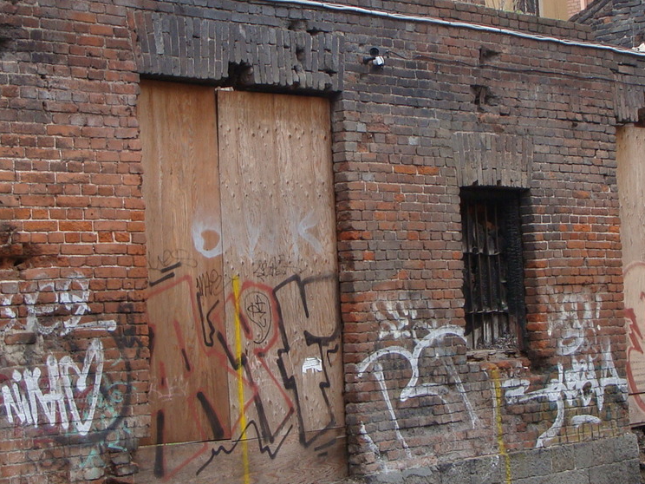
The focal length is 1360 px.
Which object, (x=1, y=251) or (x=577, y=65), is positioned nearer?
(x=1, y=251)

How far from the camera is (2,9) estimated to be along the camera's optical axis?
7916mm

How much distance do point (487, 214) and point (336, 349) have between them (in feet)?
6.97

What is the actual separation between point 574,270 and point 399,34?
8.61 feet

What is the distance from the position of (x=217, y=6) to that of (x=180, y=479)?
308cm

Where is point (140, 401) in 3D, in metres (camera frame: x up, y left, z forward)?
(-0.96, 1.11, 8.31)

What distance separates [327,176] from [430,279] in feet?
3.86

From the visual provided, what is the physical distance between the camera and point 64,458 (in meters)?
7.94

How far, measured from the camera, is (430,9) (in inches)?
410

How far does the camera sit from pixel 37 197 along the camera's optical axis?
7981 mm

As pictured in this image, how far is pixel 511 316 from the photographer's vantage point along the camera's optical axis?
11166mm

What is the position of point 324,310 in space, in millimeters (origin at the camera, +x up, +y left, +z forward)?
(-486, -16, 9658)

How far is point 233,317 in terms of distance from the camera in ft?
29.9

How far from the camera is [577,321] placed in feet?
37.2

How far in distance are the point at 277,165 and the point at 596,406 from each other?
149 inches

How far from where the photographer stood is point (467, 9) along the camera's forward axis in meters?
10.7

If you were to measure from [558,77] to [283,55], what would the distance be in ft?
9.99

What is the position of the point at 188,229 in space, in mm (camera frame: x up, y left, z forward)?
(83, 874, 8907)

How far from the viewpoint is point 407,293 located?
10044mm

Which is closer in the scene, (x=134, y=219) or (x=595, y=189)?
(x=134, y=219)

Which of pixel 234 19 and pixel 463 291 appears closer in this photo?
pixel 234 19
